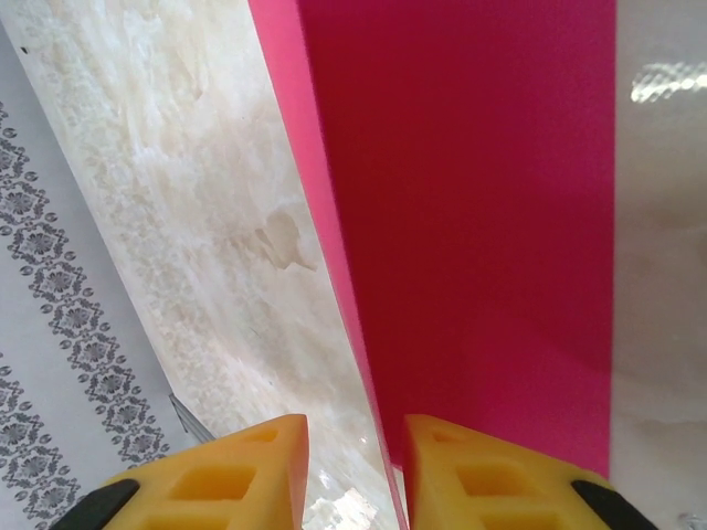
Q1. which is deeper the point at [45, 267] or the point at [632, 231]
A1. It would be the point at [45, 267].

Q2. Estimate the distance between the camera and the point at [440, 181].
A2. Its depth is about 0.107 metres.

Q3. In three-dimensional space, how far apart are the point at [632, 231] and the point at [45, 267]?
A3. The distance is about 0.717 metres.

